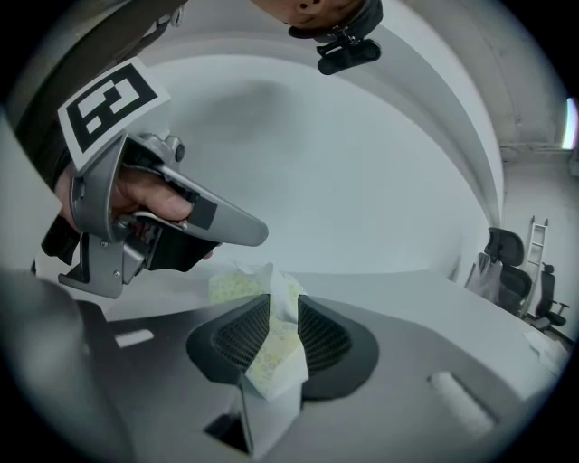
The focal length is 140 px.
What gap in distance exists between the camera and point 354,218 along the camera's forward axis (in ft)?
1.148

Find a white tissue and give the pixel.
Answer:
(270, 354)

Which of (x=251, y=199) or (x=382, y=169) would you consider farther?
(x=382, y=169)

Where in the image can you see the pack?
(230, 284)

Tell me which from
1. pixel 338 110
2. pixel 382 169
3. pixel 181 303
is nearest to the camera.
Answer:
pixel 181 303

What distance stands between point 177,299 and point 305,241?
30.9 cm

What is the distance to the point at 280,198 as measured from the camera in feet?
1.009

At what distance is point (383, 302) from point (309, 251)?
0.218 m

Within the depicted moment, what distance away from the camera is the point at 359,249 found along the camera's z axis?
374 millimetres

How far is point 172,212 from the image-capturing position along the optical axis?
0.232 ft

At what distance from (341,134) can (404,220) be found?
35.0 cm

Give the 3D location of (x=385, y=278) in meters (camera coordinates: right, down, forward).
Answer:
(0.316, 0.160, 0.379)

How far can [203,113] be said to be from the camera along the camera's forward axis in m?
0.232

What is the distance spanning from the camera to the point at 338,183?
12.69 inches

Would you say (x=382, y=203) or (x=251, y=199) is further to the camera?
(x=382, y=203)

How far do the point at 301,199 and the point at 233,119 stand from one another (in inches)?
9.73

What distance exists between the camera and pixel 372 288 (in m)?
0.313

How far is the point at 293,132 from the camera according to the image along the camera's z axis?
0.915 feet

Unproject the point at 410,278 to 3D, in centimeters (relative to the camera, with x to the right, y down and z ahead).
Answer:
(44.4, 17.9, 38.8)
